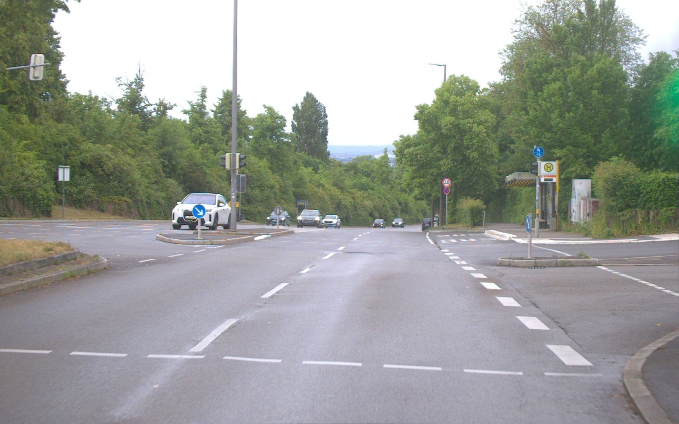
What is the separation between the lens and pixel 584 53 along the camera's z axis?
5588cm

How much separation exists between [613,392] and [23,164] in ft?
176

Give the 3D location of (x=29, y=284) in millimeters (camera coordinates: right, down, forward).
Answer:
(-4334, 1085, 17091)

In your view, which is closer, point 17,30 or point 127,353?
point 127,353

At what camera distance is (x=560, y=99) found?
54582 millimetres

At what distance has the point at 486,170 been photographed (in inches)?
3137

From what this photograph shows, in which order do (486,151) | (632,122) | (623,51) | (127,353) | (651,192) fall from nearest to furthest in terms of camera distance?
1. (127,353)
2. (651,192)
3. (632,122)
4. (623,51)
5. (486,151)

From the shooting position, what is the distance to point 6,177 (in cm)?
5808

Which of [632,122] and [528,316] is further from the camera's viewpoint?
[632,122]

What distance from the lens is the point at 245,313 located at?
15633 mm

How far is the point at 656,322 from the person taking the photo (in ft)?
51.3

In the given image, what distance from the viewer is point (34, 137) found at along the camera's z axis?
223 ft

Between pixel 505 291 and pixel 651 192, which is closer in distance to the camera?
pixel 505 291

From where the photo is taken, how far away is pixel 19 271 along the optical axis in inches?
707

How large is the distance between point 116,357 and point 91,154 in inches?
2531

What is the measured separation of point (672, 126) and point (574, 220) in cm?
616

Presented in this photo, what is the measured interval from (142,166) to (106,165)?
8.40 feet

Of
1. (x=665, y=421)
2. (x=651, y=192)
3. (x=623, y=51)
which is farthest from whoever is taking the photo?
(x=623, y=51)

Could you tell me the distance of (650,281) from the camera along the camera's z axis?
75.9 feet

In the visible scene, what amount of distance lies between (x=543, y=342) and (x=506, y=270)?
524 inches

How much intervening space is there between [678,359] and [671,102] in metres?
45.6

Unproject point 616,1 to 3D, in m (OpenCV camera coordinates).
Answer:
(13.24, -9.72, 57.43)

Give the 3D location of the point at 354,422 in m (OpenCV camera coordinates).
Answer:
(0.12, 1.48, 8.42)
